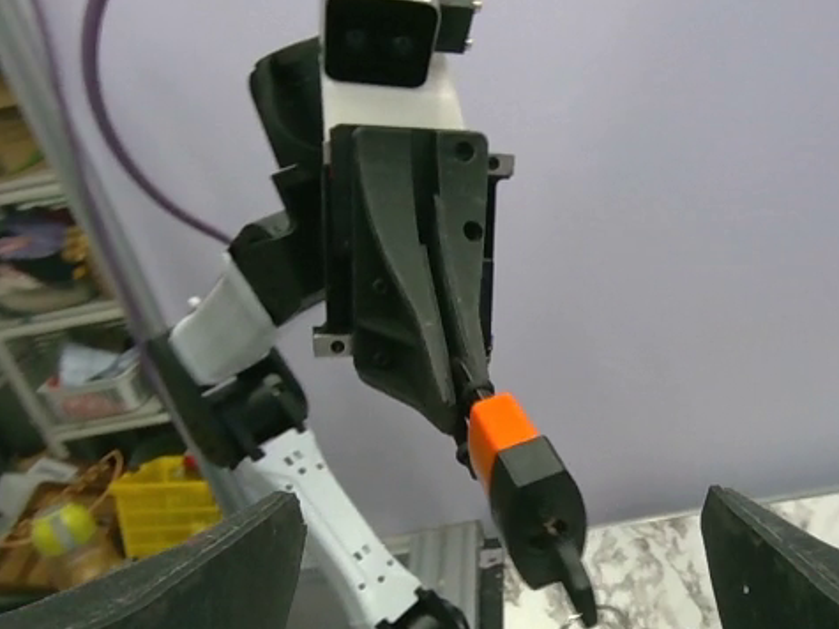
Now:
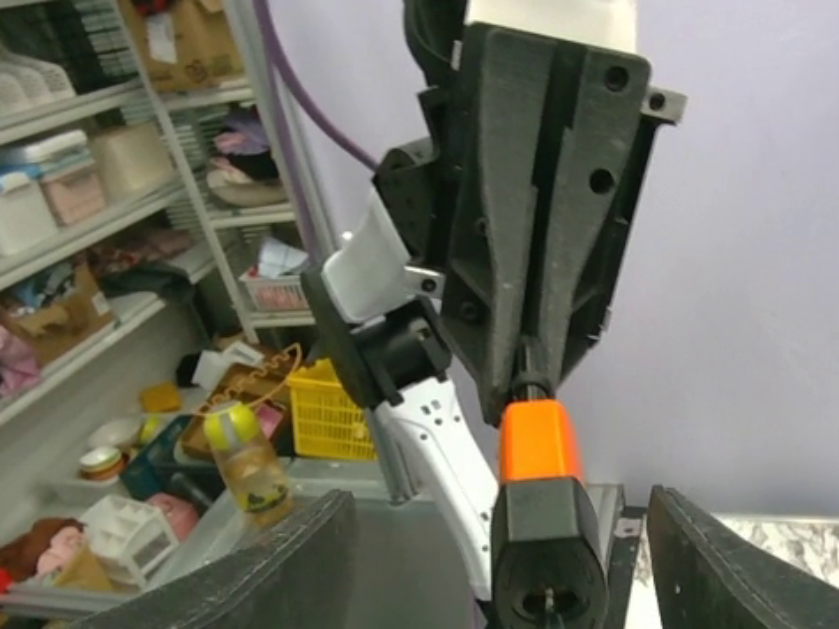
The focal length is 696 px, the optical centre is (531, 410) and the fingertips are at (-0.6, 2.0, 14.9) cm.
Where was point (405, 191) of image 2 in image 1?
[265, 261]
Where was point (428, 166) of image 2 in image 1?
[287, 238]
